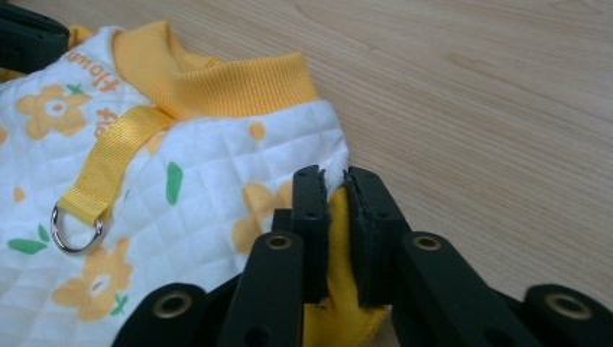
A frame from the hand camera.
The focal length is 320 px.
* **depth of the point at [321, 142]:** 9.7 cm.
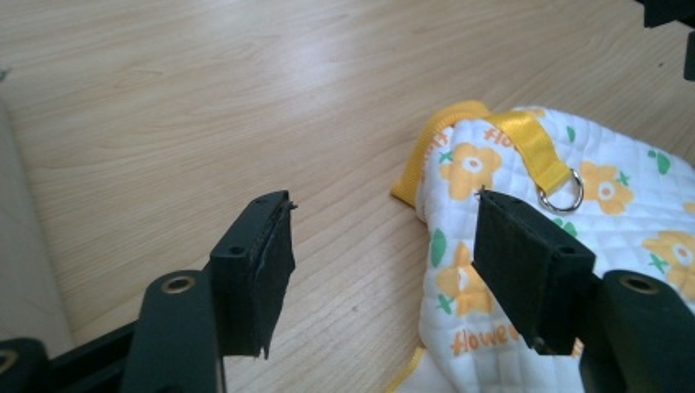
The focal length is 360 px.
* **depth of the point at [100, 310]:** 16.1 cm.
